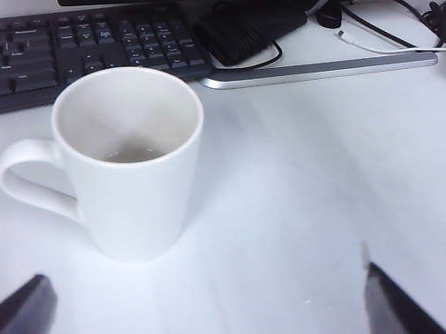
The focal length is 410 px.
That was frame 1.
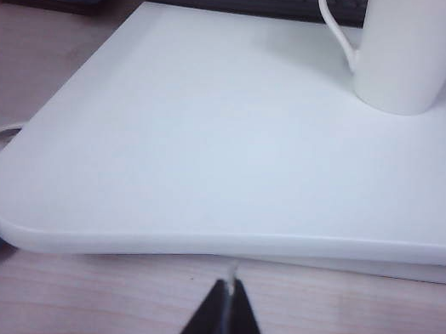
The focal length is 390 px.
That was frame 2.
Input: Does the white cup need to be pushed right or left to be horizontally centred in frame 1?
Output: right
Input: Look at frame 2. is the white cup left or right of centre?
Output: right
